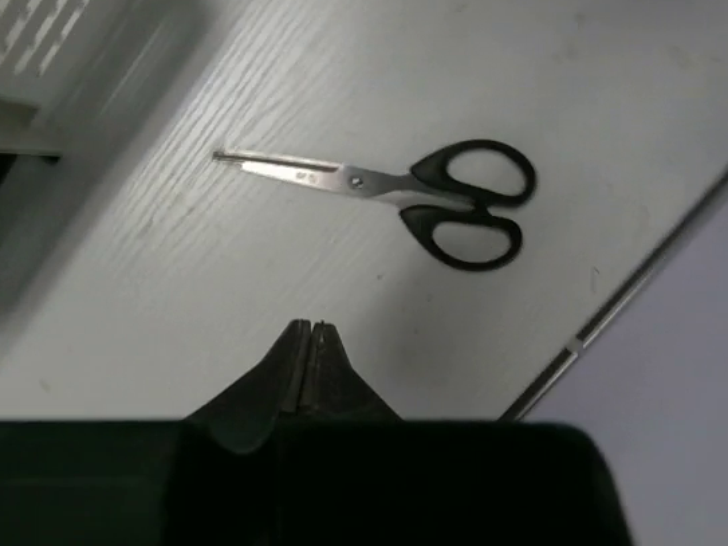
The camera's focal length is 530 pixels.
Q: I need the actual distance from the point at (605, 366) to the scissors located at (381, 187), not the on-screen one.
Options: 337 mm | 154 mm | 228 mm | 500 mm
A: 154 mm
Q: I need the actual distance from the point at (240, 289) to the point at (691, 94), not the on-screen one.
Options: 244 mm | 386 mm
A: 244 mm
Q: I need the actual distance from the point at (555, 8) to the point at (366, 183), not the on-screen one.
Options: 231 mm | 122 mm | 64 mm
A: 122 mm
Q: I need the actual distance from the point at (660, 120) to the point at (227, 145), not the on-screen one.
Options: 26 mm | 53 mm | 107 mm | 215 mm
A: 215 mm
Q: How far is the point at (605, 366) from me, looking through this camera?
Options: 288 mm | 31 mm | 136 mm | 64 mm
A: 288 mm
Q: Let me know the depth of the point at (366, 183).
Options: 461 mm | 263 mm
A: 263 mm
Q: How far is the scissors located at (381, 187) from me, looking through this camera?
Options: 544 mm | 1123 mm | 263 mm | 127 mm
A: 263 mm
